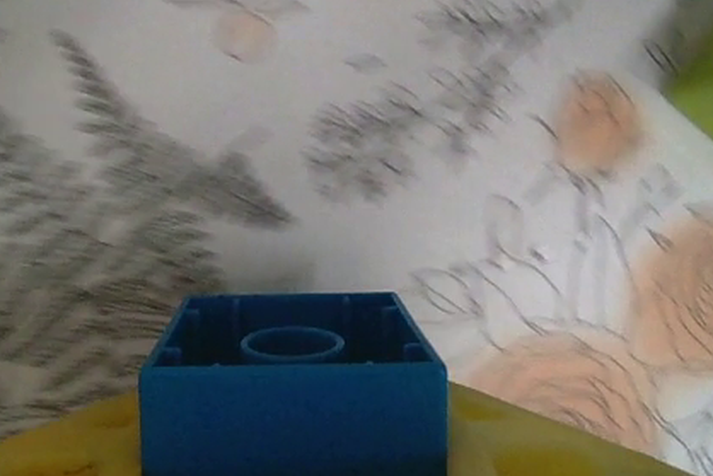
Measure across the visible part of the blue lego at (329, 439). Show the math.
Actual span ≈ 3.1 cm
Endpoints: (142, 439), (447, 439)
Span in pixels = 447 - 142 = 305 px
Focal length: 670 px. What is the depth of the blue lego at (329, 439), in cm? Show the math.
Depth = focal length * actual span / span in pixels = 670 * 3.1 / 305 = 6.8 cm
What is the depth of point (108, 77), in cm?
11.1
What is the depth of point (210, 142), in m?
0.112
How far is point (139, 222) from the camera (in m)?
0.110
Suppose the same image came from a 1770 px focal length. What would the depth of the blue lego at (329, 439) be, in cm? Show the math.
Depth = focal length * actual span / span in pixels = 1770 * 3.1 / 305 = 18.0 cm
